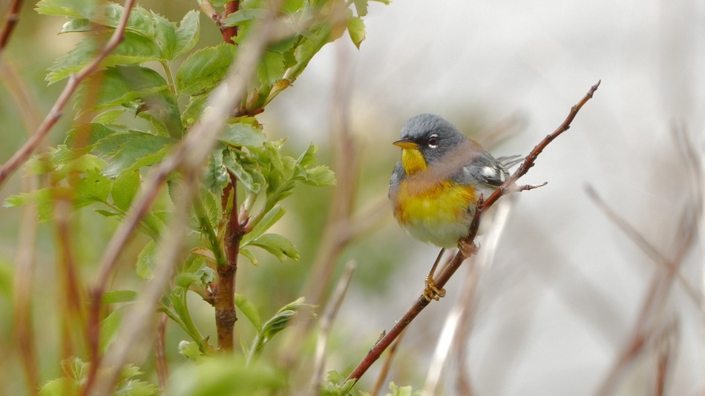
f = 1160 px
1. Give me the range from the camera to the serrated green leaf at (119, 55). Report lengths in mm.
600
2. In the real world, how long is the serrated green leaf at (119, 55)? Report lengths in mm.
58
